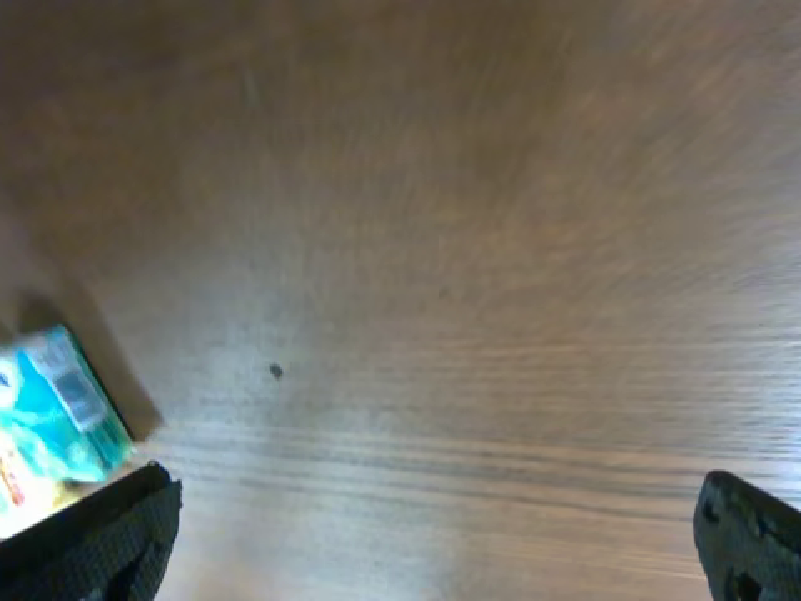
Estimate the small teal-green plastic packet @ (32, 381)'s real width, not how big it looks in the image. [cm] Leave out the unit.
4.7
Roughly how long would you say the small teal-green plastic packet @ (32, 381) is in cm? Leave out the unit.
7.6
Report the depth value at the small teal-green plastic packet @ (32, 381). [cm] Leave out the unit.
24.2
